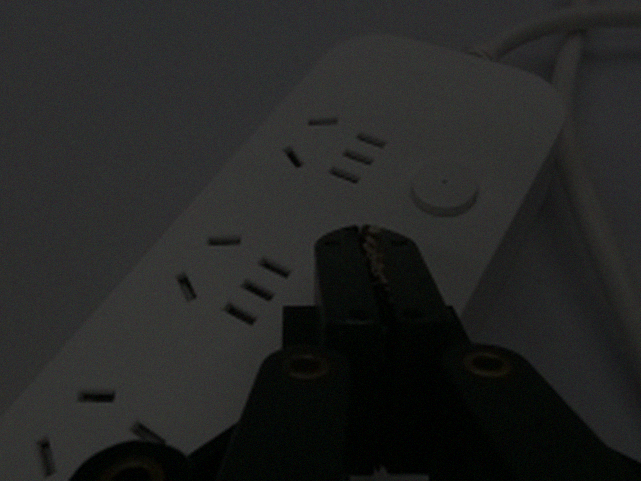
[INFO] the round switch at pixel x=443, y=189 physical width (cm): 1.4
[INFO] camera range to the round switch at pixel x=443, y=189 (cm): 12.6
